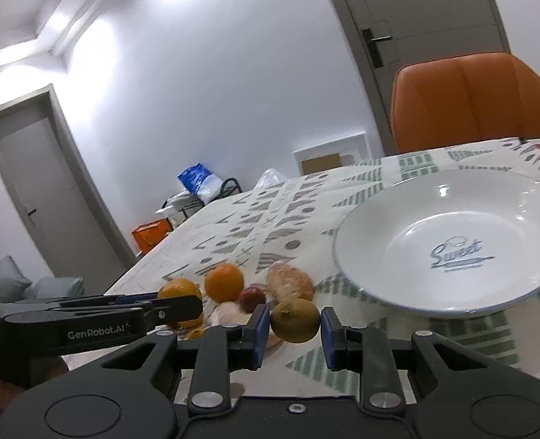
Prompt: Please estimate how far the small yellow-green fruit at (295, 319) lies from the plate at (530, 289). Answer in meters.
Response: 0.133 m

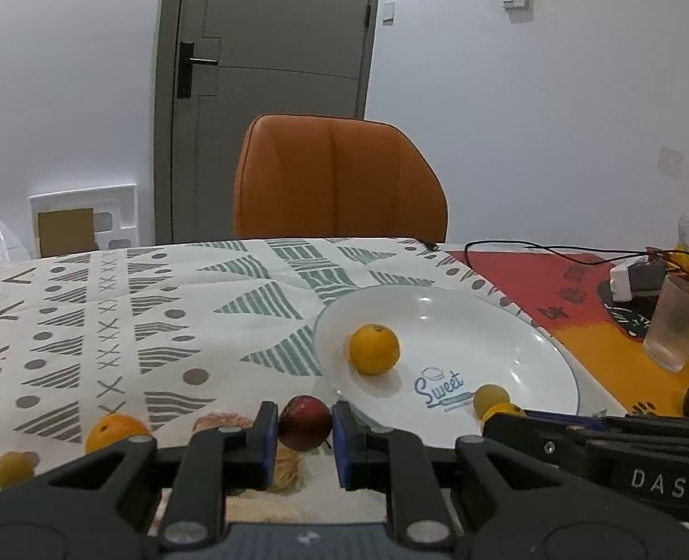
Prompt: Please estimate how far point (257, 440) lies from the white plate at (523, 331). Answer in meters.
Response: 0.303 m

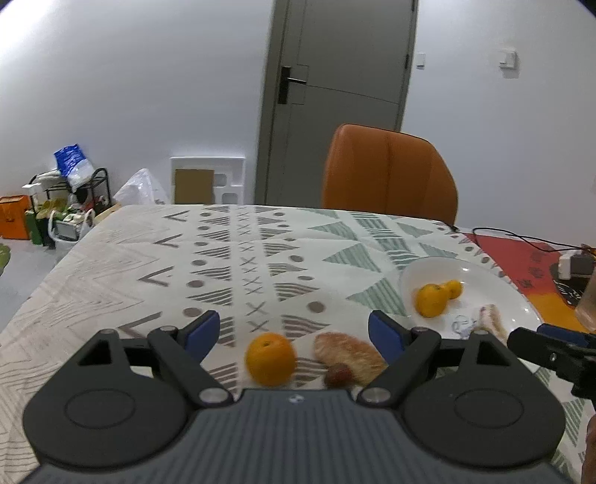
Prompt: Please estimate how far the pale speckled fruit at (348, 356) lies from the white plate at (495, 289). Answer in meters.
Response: 0.247 m

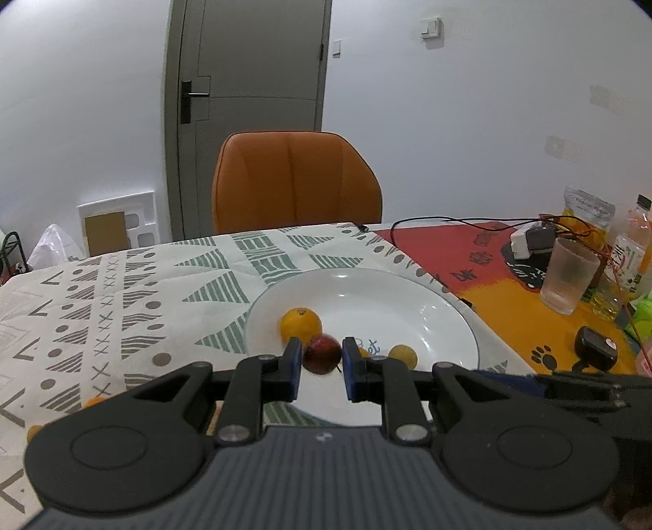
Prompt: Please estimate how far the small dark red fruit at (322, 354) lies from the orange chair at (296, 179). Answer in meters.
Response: 0.711 m

